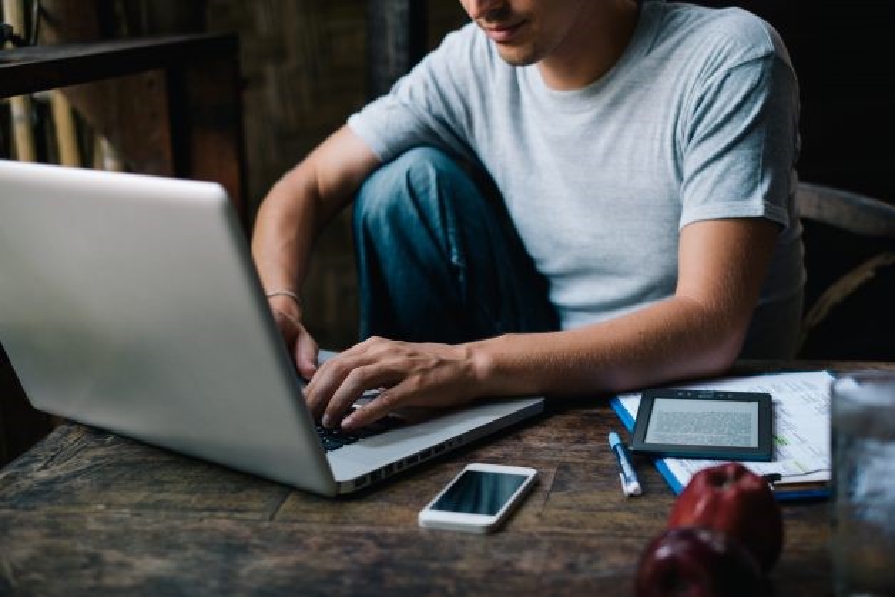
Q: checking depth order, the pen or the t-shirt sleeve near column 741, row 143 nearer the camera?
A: The pen
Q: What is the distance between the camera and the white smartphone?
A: 5.4 ft
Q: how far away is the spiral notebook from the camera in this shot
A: 5.7 ft
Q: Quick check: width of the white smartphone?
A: 0.2 ft
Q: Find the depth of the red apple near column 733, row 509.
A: 4.8 ft
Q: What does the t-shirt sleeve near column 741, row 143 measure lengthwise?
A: 0.6 ft
